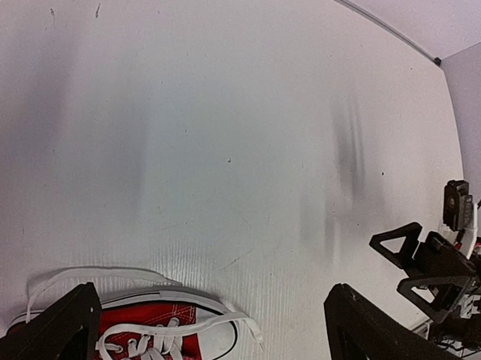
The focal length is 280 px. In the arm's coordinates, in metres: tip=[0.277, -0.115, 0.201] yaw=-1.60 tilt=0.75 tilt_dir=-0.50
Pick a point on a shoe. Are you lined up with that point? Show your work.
Shoe: at (163, 324)
Spot straight below the gripper: (143, 247)
Offset right in the picture: about 0.014 m
Offset up in the picture: about -0.077 m
Picture right, in the arm's axes = (cos(yaw), sin(yaw)) = (cos(-1.60), sin(-1.60)) = (-0.029, -1.000)
Picture up, in the arm's axes = (-sin(yaw), cos(yaw)) = (1.000, -0.029)
Move = offset right * picture right + offset up * picture up = 0.014 * (-0.029, -1.000) + (-0.077) * (1.000, -0.029) = (-0.077, -0.012) m
New position = tip + move = (0.277, -0.115) + (-0.077, -0.012) = (0.200, -0.127) m
Length of the move = sqrt((-0.077)^2 + (-0.012)^2) = 0.078 m
Lined up (within 0.02 m)? 0.078 >= 0.02, so no
